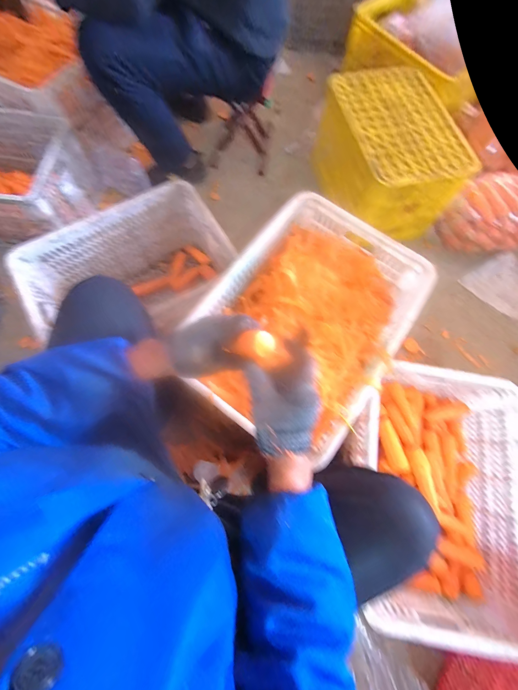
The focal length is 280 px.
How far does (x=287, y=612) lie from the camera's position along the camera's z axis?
27.7 cm

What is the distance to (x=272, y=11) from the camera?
2.483 ft

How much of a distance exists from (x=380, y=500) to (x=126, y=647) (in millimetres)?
350

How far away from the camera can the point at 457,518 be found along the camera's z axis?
2.316 feet

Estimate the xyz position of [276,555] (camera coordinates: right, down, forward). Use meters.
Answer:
(0.019, 0.232, 0.304)

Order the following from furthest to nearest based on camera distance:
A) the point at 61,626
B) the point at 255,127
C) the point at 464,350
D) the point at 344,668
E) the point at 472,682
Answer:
1. the point at 255,127
2. the point at 464,350
3. the point at 472,682
4. the point at 344,668
5. the point at 61,626

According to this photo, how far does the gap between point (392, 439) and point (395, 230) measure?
0.83 meters

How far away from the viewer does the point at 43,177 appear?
82.4 centimetres

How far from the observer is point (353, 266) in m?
0.80

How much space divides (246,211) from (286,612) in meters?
1.24

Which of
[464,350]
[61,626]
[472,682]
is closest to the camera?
[61,626]

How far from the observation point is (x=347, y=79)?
0.98 metres

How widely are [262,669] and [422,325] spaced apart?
1011 millimetres

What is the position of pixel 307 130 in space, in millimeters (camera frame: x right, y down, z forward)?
(216, -950, 1221)

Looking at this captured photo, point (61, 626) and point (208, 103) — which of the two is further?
point (208, 103)

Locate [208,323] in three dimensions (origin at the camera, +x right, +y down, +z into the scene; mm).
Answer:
(-67, -28, 366)

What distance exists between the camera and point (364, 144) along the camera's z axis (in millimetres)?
920

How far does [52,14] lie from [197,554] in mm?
1771

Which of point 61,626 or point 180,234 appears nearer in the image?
point 61,626

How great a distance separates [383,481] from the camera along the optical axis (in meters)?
0.42

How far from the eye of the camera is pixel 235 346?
0.36 metres

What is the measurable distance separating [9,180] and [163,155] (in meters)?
0.65

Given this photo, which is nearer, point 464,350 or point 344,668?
point 344,668
